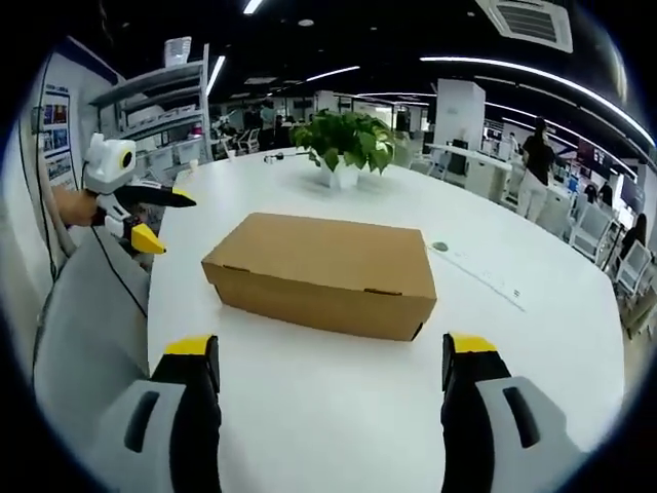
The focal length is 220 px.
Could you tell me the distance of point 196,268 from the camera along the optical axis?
38.2 centimetres

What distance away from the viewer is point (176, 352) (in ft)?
0.241

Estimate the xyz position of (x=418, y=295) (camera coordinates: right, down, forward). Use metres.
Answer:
(0.092, 0.054, 0.206)

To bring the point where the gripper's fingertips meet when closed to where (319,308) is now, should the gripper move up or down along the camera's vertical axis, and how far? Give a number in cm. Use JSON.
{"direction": "down", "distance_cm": 2.2}

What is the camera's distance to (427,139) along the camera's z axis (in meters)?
4.804

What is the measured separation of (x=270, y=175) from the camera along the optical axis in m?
0.969

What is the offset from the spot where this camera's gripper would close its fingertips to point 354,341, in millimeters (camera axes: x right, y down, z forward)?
(22, 74, 135)

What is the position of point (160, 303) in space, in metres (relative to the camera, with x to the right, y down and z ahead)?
(-0.305, 0.110, 0.292)

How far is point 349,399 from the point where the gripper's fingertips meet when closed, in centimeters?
13.6

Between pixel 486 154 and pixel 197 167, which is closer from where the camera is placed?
pixel 197 167

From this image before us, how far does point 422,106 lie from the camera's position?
4959mm

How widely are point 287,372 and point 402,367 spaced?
140 mm

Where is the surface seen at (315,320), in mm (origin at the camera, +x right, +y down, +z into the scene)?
(-18, 101, 266)

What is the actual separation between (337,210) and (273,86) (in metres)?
7.058

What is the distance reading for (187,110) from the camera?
7.684ft

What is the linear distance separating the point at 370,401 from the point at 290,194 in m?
0.655

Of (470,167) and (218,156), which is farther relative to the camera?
(218,156)

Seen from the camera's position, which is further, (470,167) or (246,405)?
(470,167)

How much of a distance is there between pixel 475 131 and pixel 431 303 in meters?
5.769

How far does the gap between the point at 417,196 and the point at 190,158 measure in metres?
2.234

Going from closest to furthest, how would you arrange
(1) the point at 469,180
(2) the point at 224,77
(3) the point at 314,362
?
1. (3) the point at 314,362
2. (1) the point at 469,180
3. (2) the point at 224,77

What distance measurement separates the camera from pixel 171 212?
64.1cm

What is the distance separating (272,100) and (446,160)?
540.9cm

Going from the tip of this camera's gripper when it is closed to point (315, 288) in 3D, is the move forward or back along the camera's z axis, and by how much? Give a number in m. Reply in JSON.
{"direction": "forward", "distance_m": 0.100}

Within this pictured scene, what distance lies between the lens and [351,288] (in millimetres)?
219

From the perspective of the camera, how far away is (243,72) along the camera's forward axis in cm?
412.5

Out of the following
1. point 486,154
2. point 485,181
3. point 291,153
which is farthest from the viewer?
point 486,154
